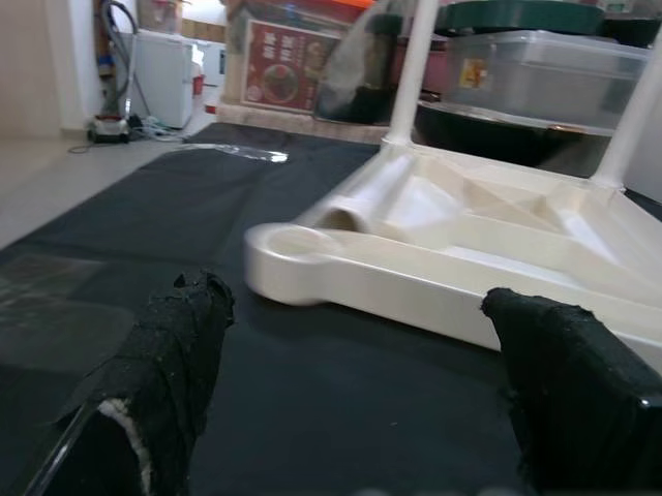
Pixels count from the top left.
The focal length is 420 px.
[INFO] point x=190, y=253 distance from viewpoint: 0.328 m.
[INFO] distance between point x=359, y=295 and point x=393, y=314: 0.025 m.
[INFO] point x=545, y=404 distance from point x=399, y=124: 0.537 m.
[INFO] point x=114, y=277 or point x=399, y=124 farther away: Point x=399, y=124.
